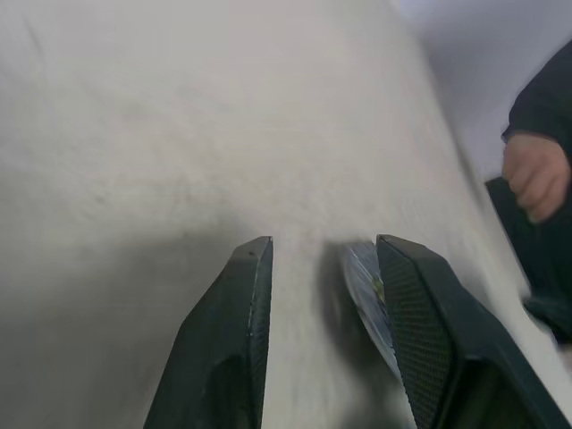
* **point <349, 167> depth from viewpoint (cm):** 24.0
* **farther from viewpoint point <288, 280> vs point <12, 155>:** point <288, 280>
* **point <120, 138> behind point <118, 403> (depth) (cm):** 3.0
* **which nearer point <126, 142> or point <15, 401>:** point <15, 401>
